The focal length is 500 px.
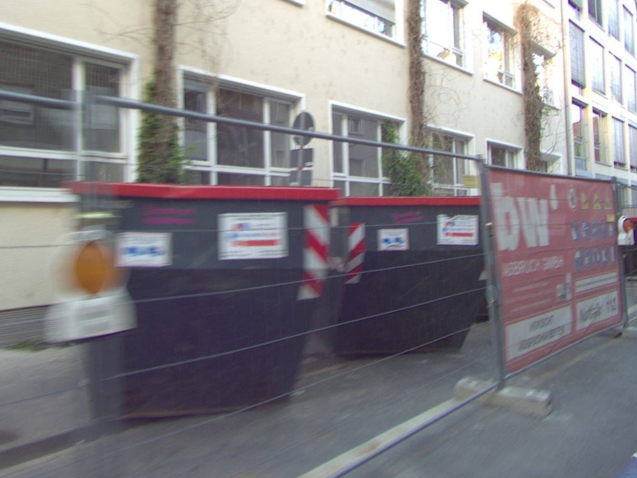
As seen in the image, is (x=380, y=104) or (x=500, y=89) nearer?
(x=380, y=104)

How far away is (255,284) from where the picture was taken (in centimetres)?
868

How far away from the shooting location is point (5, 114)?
1092cm

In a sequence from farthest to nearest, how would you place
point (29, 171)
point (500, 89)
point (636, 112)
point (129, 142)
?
point (636, 112)
point (500, 89)
point (29, 171)
point (129, 142)

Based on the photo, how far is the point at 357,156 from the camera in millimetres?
13492

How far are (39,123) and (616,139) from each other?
26.0 metres

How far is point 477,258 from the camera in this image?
554 centimetres

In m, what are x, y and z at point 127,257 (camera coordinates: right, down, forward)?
(-1.26, 0.13, 3.13)

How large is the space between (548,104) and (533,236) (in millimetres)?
16510

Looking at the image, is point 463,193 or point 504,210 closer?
point 504,210

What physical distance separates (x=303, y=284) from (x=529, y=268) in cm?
344

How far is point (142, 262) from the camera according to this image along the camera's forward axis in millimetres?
3111

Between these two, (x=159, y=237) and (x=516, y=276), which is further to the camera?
(x=516, y=276)

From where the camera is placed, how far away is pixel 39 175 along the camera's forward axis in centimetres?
1020

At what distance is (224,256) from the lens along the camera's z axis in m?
3.30

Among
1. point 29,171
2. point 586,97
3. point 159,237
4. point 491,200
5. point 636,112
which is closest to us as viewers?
point 159,237

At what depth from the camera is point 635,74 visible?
97.2 feet

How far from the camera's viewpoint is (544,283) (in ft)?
16.8

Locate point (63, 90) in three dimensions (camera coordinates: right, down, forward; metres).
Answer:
(-5.09, -2.85, 9.22)

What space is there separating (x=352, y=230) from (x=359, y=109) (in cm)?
667

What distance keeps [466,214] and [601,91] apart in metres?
22.8

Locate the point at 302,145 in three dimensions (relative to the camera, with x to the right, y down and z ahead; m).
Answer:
(-0.30, -1.60, 8.84)

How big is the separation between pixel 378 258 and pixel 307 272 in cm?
199
